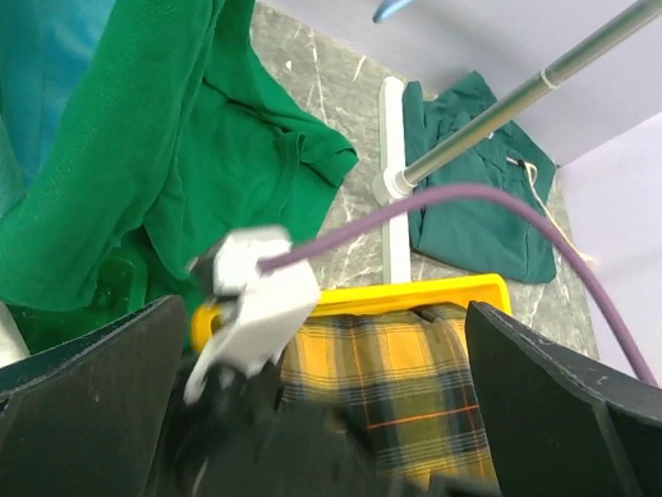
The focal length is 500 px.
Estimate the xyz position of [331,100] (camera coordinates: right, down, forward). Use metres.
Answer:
(0.001, -0.201, 0.680)

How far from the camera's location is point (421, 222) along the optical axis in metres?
0.639

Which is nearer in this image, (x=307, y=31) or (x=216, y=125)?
(x=216, y=125)

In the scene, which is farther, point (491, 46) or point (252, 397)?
point (491, 46)

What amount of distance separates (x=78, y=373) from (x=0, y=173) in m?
0.184

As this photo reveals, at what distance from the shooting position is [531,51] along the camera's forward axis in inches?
29.82

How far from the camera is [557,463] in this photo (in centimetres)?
8.4

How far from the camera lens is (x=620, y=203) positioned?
88.6 centimetres

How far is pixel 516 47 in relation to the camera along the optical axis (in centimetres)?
75.1

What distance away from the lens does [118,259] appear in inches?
14.96

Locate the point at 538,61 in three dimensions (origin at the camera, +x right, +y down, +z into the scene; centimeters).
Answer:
(32.7, -29.3, 77.4)

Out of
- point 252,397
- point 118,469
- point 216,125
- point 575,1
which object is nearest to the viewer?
point 118,469

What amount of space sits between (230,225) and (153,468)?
0.303 meters

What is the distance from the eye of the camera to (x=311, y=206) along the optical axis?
0.582m

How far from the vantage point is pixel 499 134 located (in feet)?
2.849

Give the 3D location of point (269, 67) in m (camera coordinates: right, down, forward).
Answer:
(-0.078, -0.230, 0.637)

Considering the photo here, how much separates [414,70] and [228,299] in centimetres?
67.7

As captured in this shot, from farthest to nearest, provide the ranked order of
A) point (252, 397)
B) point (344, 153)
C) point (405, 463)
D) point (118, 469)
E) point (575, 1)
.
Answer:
point (575, 1) → point (344, 153) → point (405, 463) → point (252, 397) → point (118, 469)

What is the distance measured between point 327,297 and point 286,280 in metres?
0.203

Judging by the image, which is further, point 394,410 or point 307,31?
point 307,31

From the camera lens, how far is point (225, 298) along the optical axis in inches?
8.71

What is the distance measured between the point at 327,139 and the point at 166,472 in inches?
17.20

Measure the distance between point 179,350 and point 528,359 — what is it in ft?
0.315
